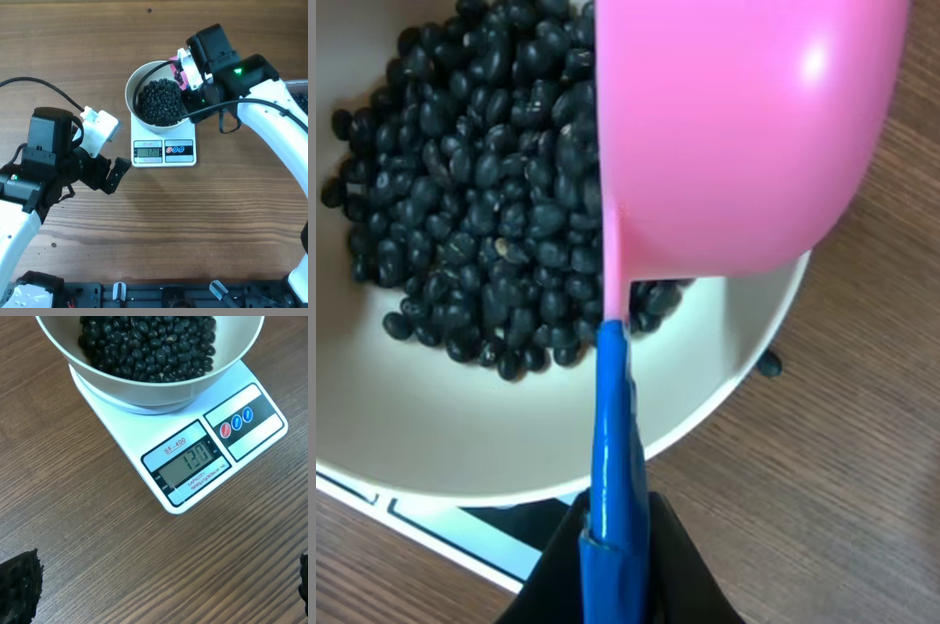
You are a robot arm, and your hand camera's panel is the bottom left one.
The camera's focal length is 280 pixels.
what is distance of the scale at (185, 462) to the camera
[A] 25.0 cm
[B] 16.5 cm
A

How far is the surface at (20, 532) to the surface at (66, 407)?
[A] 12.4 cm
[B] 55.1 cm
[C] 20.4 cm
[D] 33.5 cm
A

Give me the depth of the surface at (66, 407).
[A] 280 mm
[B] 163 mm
A

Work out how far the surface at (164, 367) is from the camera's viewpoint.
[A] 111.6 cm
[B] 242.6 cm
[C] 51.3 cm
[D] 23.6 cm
D

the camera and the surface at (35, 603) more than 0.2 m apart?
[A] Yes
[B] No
B

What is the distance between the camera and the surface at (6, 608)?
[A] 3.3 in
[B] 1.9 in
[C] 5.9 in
A

